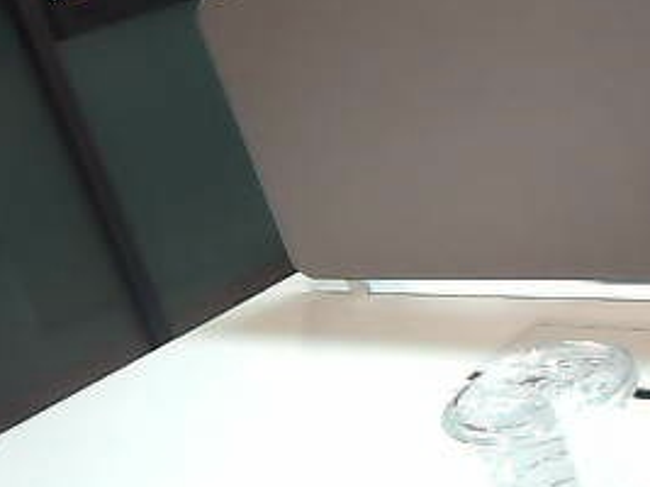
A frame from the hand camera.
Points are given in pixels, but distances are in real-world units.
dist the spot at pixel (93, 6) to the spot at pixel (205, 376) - 2.76 m
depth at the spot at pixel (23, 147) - 3.58 m
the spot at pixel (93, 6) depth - 3.67 m
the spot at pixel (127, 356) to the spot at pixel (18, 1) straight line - 1.16 m
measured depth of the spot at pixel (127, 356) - 3.74 m
